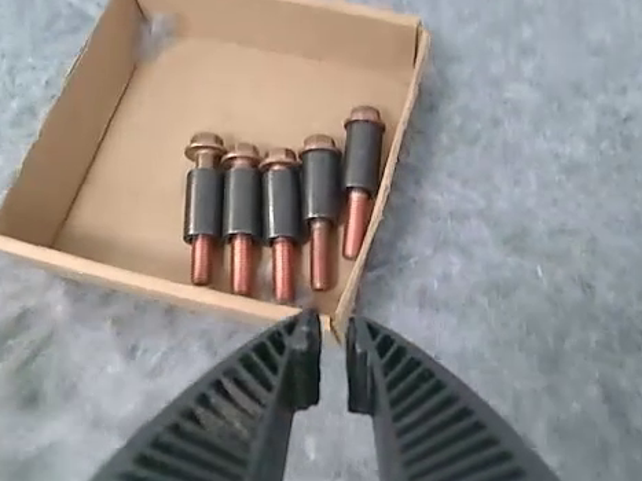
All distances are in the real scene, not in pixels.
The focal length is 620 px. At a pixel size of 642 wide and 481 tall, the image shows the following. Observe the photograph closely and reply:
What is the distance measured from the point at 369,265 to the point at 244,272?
0.058 metres

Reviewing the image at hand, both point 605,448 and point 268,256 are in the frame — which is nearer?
point 605,448

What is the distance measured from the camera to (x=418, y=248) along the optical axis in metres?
0.291

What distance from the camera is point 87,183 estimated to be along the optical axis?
1.091 feet

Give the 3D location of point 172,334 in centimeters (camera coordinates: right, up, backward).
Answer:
(-6.8, -4.3, -29.4)

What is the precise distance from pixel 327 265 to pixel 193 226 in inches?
2.54

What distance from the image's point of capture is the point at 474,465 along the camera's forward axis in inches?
3.51

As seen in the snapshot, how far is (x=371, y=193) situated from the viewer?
295mm

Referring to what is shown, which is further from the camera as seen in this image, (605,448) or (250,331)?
(250,331)

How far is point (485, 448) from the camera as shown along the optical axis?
0.302 ft

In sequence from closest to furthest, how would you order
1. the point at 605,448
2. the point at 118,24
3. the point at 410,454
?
the point at 410,454 → the point at 605,448 → the point at 118,24

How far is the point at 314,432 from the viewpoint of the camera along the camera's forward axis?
26.5 centimetres

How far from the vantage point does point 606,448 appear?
0.242 meters

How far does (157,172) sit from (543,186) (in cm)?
19.6

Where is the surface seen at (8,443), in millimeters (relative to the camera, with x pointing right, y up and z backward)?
(-135, -88, -286)

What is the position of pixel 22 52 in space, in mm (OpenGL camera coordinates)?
(-174, 110, -381)

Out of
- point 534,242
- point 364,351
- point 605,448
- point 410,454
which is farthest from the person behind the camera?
point 534,242

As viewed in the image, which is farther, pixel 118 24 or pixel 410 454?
pixel 118 24

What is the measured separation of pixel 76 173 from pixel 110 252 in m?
0.046

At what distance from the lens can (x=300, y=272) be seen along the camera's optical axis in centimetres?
29.5

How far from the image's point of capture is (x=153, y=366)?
28.9 centimetres

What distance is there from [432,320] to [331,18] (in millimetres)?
162

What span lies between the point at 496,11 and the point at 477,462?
12.22 inches
